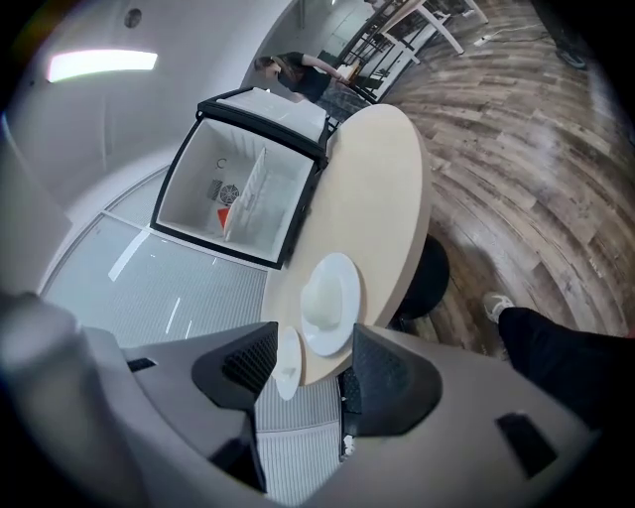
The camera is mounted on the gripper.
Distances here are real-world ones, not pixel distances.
### How far is point (376, 272) away from point (295, 223)?
Roughly 0.379m

### How far is point (400, 196) away from point (384, 334)?
Roughly 0.159m

### How far is point (308, 169) away from point (408, 231)?
Roughly 0.463m

### Report the depth value at point (408, 231).
Roughly 0.141m

